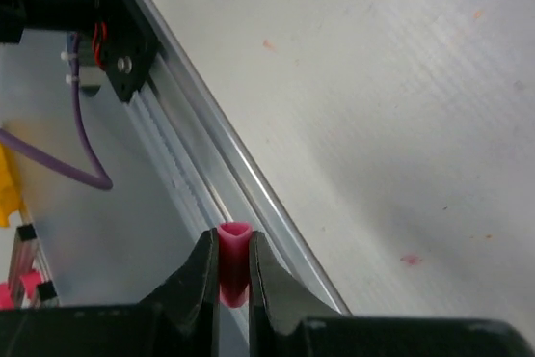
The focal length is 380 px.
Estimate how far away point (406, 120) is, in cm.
16.0
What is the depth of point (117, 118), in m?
0.355
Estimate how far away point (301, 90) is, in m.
0.198
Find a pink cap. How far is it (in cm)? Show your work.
Pixel: (233, 234)
Edges: (234, 222), (234, 307)
Size in the image = 307 - 222 = 85 px
True size ~ 2.9 cm
Depth = focal length * true size / size in the image = 380 * 2.9 / 85 = 13.0 cm
